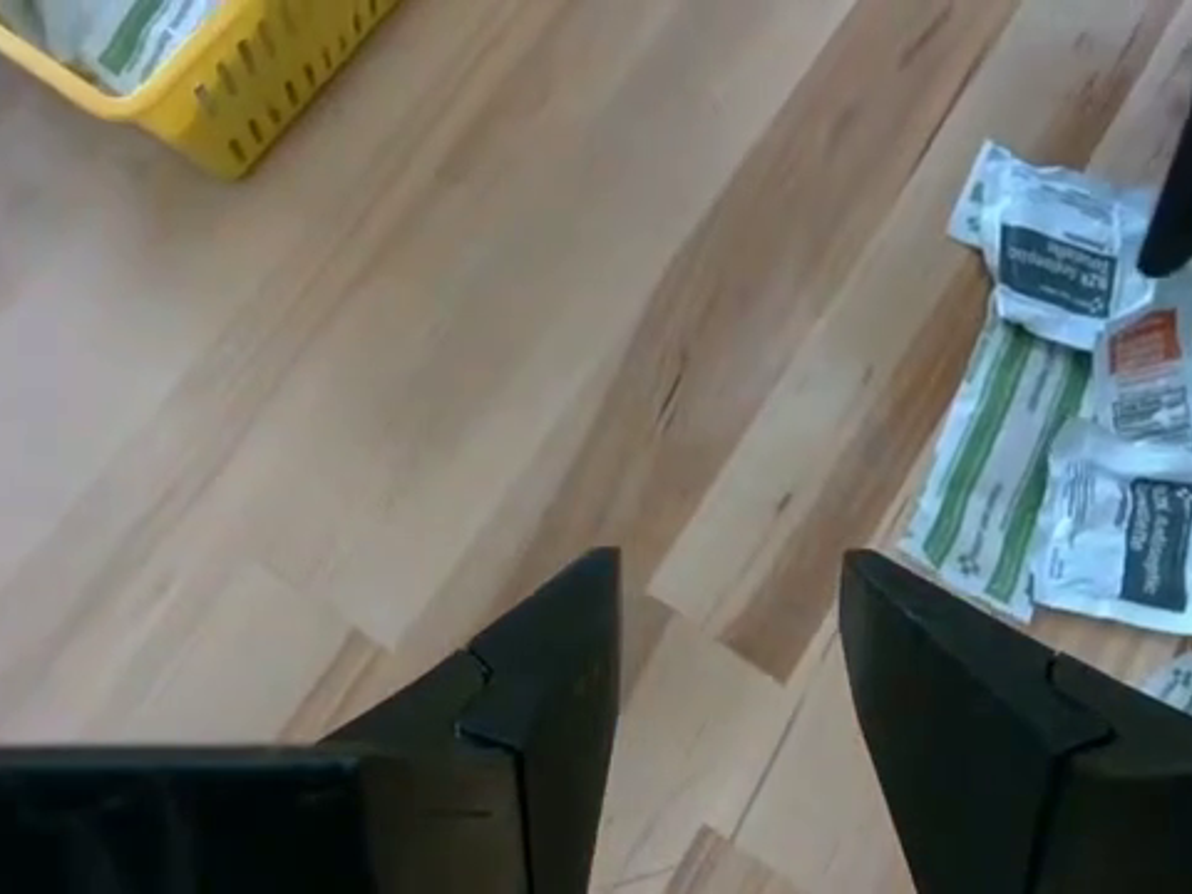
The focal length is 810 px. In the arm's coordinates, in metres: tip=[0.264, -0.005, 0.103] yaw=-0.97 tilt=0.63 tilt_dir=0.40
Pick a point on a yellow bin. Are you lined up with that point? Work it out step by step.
Yellow bin: pixel (219, 100)
Spot straight below the gripper: (643, 633)
Offset right in the picture ≈ -0.107 m
Offset up in the picture ≈ 0.120 m
Picture right, in the arm's axes = (cos(yaw), sin(yaw)) = (cos(-0.97), sin(-0.97)) = (0.565, -0.825)
Picture up, in the arm's axes = (-sin(yaw), cos(yaw)) = (0.825, 0.565)
Move = offset right × picture right + offset up × picture up = -0.107 × (0.565, -0.825) + 0.120 × (0.825, 0.565) = (0.039, 0.156) m
New position = tip + move = (0.264, -0.005) + (0.039, 0.156) = (0.303, 0.151) m
Distance to move = √(0.039² + 0.156²) = 0.161 m
Lined up (within 0.02 m)? 0.161 ≥ 0.02, so no
